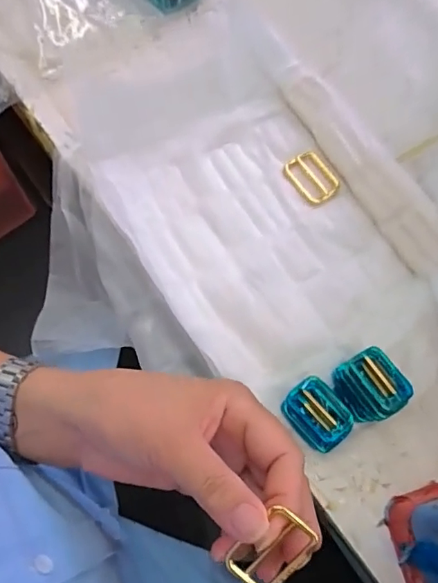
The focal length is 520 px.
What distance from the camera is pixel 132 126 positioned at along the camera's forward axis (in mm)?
433

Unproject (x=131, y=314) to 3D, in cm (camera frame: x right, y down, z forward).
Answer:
(-6.9, 2.1, 40.1)

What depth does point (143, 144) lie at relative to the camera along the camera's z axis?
17.06 inches

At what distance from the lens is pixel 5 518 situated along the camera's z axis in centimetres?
24.6

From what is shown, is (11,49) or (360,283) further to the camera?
(11,49)

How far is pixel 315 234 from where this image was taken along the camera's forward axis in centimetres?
42.0

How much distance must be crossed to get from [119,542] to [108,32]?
1.381ft

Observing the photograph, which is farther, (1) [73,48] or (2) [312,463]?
(1) [73,48]

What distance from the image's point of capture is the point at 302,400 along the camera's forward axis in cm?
35.1

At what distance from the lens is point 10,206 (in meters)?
1.16

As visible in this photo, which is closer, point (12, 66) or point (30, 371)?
point (30, 371)

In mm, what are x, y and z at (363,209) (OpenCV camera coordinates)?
(115, -60, 430)

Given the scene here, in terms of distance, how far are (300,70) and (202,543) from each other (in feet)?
1.37

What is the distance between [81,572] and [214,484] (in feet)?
0.33

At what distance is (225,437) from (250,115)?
28.8 cm

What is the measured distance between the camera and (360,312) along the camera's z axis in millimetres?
396

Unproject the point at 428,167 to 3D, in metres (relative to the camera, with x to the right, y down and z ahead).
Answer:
(0.164, -0.092, 0.429)

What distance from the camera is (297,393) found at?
0.35 meters

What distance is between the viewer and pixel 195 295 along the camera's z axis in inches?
15.44

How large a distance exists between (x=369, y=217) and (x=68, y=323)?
0.27 meters

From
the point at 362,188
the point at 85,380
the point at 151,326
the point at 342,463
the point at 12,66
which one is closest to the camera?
the point at 85,380

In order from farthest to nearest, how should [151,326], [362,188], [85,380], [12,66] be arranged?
1. [12,66]
2. [362,188]
3. [151,326]
4. [85,380]
